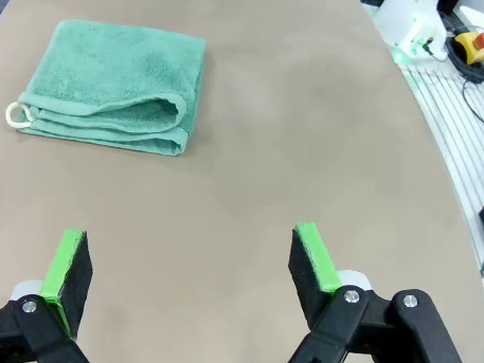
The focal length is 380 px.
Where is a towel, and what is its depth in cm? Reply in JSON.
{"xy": [114, 84], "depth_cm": 40.6}
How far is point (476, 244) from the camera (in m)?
0.494
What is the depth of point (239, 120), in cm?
41.4
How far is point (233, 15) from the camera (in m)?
0.550
